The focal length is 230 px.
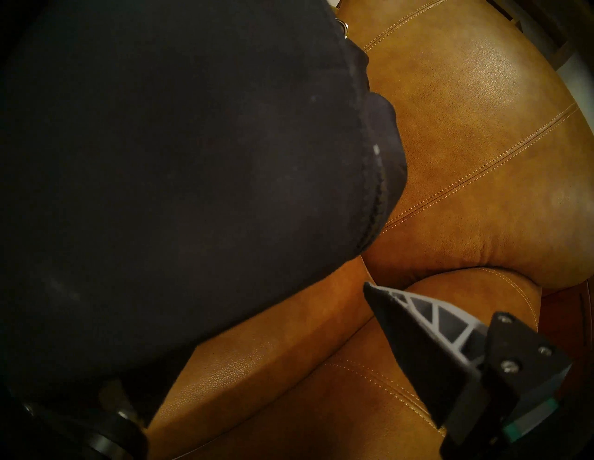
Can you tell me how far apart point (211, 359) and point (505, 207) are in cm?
42.9

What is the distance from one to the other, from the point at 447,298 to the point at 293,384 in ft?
0.75

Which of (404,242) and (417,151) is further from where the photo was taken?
(404,242)

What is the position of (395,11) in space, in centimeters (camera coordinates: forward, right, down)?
(32.8, 18.3, -38.6)

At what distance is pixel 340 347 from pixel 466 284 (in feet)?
0.69

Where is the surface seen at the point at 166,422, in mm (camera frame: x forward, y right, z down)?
(173, -121, 189)

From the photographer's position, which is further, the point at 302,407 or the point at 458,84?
the point at 458,84

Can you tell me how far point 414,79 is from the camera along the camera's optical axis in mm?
323

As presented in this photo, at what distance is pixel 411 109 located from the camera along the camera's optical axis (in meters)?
0.33

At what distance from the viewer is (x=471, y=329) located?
61 millimetres

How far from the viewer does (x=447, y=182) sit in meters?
0.32

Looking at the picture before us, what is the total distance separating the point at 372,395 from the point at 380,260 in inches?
9.97

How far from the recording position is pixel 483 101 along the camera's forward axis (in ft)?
0.90

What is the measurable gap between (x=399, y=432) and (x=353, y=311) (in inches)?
7.17

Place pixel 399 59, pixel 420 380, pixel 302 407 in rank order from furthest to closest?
pixel 399 59 > pixel 302 407 > pixel 420 380

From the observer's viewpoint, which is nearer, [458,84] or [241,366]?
[241,366]

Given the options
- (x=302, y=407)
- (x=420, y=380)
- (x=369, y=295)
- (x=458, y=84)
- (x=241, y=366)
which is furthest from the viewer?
(x=458, y=84)

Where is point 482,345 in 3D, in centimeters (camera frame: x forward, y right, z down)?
(5.4, 5.5, 3.5)

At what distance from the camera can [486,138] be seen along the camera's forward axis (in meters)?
0.28

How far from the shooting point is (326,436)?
154mm

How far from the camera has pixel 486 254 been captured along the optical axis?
319 millimetres

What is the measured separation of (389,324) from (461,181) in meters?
0.31

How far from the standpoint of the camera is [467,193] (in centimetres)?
30.4
